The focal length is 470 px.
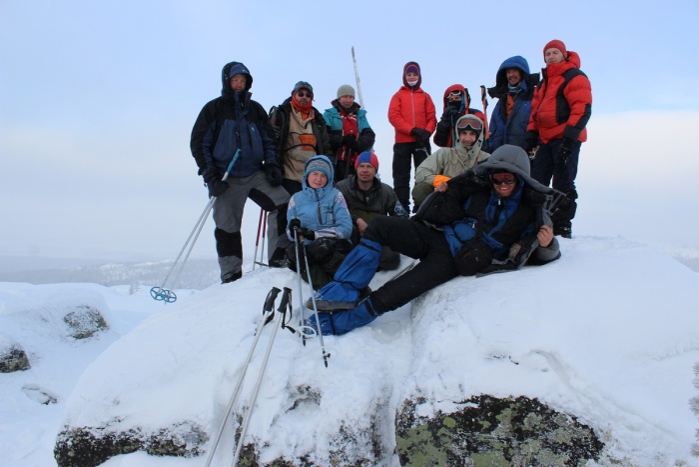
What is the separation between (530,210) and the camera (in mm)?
4363

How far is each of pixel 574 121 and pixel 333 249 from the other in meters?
3.20

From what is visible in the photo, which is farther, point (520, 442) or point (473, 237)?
point (473, 237)

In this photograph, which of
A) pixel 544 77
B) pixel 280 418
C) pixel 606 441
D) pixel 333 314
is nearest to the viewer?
pixel 606 441

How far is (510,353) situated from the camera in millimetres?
3262

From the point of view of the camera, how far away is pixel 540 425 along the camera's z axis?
118 inches

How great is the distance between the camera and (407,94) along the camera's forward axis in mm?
7184

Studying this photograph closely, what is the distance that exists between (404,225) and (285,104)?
2969 mm

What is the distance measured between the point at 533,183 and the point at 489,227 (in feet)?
1.82

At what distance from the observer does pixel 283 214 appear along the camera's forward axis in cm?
604

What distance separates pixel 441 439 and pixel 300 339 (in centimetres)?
149

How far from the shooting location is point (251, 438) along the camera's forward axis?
3332 mm

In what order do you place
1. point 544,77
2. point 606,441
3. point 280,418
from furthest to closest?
point 544,77 → point 280,418 → point 606,441

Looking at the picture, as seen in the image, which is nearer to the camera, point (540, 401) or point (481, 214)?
point (540, 401)

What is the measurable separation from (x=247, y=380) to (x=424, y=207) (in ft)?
7.66

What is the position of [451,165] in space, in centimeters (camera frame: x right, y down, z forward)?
(127, -84, 579)

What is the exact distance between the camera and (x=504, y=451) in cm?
302

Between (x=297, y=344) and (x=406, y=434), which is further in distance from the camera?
(x=297, y=344)

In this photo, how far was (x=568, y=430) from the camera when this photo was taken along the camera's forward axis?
9.67ft

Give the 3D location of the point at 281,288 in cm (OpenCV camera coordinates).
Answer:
(-75, 60, 513)

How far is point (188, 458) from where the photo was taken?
3480 mm

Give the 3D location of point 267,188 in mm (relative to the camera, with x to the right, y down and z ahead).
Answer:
(-1070, -584, 6062)

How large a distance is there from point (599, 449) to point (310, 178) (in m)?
3.65
